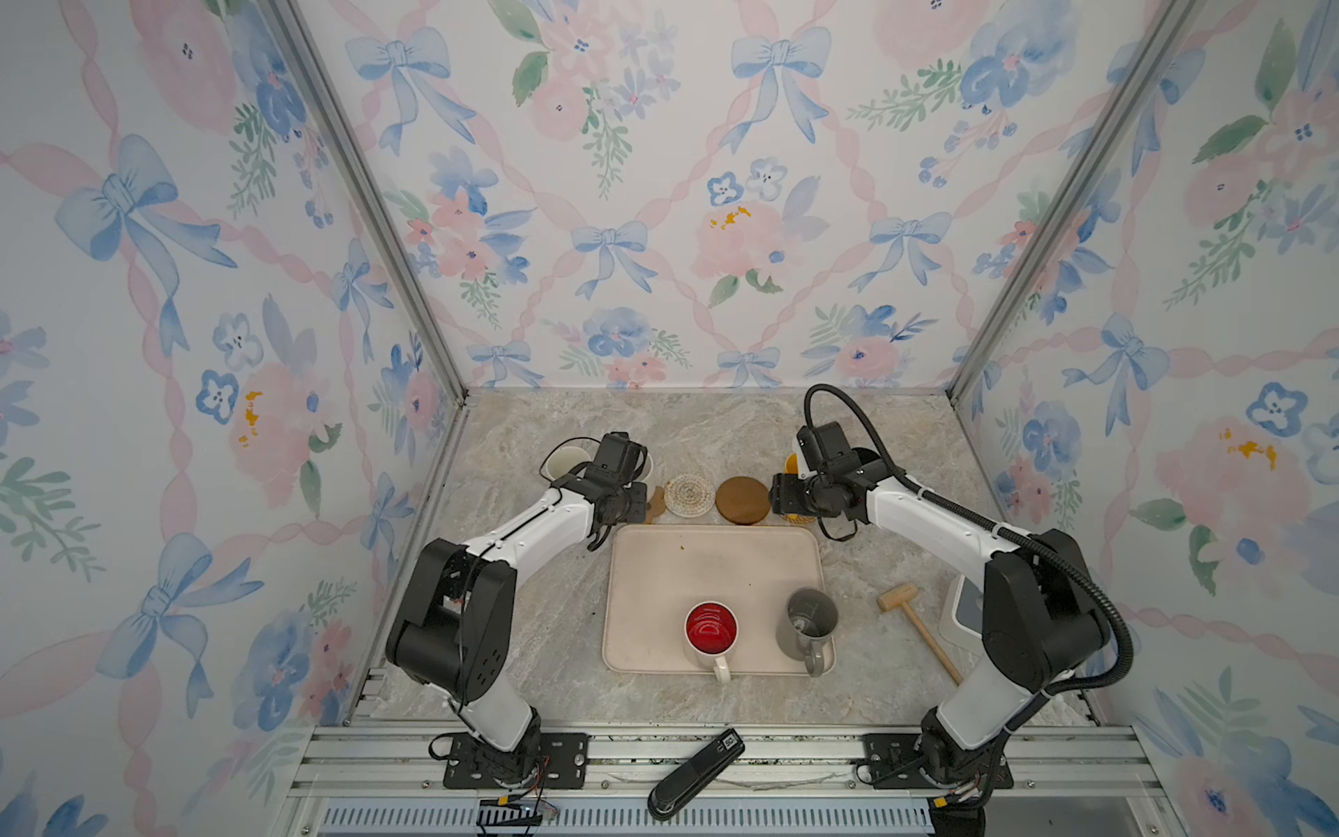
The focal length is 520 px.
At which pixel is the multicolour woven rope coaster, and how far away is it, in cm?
(687, 496), 103.7 cm
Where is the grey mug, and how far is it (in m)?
(807, 617), 0.874 m
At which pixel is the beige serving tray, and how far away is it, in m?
(754, 570), 0.959 m
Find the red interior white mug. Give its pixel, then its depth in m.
(711, 627), 0.863 m
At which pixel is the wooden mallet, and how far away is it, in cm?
(901, 595), 90.1 cm
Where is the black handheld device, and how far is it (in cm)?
(724, 748), 73.3 cm
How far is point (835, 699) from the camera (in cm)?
81.1
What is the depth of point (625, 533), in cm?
98.4
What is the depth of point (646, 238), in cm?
97.8
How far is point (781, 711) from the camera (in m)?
0.805
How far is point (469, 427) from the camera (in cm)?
117.4
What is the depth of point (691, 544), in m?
0.978
